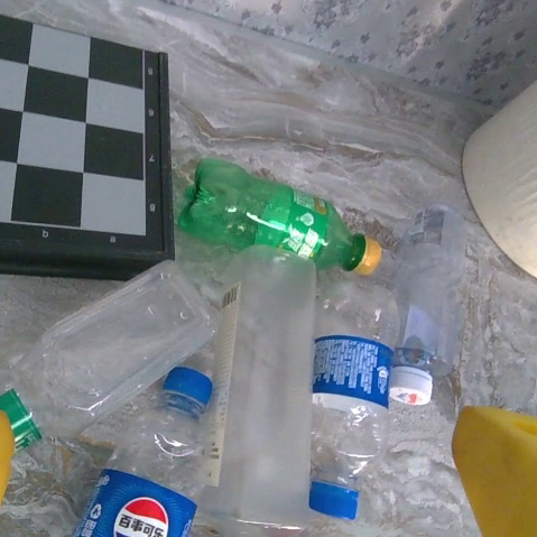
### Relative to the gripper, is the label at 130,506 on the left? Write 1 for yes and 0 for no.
1

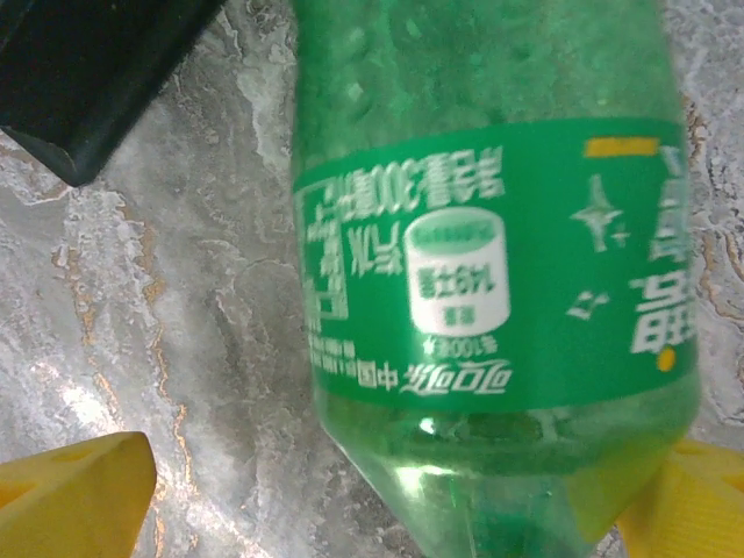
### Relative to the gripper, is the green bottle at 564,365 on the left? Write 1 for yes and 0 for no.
0

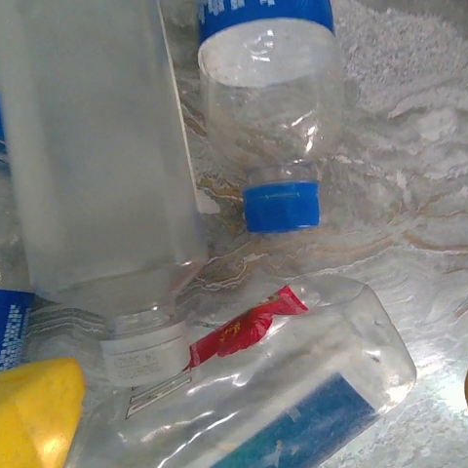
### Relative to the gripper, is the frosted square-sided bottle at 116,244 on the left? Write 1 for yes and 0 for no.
1

